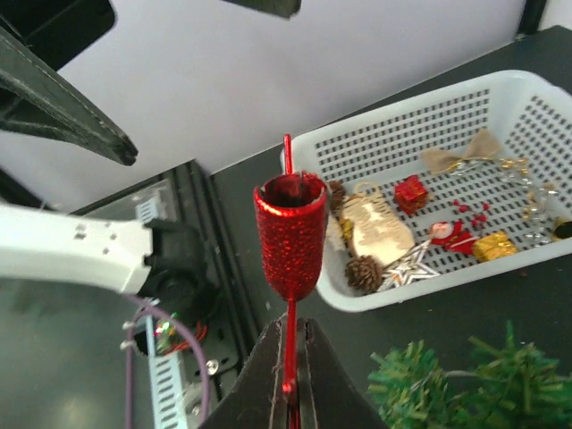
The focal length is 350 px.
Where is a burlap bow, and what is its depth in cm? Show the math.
Position in the image: (483, 147)
Edge pixels: (427, 165), (496, 140)
Size in the image = √((496 - 427)² + (165 - 140)²) = 73 px
Actual size ≈ 10.5 cm
Distance from the camera = focal length × actual size / size in the image = 350 × 10.5 / 73 = 50.3 cm
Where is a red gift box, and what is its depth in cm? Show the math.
Position in the image: (409, 191)
Edge pixels: (402, 182), (419, 208)
Size in the image = √((419 - 402)² + (208 - 182)²) = 31 px
Actual size ≈ 4.2 cm
Distance from the camera = focal length × actual size / size in the image = 350 × 4.2 / 31 = 47.4 cm
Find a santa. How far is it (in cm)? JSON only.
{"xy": [450, 234], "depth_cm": 43.3}
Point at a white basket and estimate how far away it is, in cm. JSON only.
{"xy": [374, 147], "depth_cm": 50.2}
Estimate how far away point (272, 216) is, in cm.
7.9
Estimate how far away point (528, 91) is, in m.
0.446
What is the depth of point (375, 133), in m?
0.496
